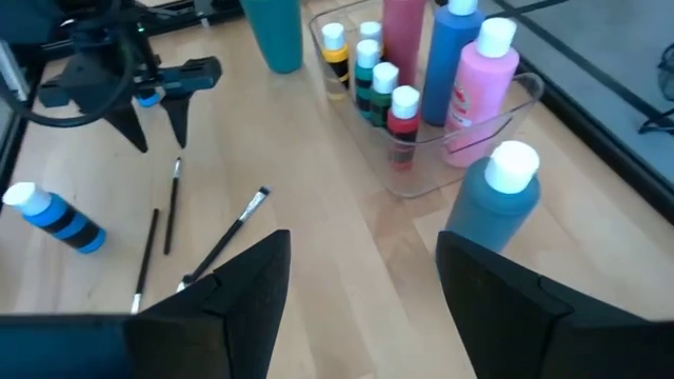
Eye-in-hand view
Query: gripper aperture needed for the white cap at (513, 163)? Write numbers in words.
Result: three centimetres
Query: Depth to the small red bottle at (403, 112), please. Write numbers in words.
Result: thirty-four centimetres
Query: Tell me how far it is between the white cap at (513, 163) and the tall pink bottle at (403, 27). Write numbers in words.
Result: twenty-six centimetres
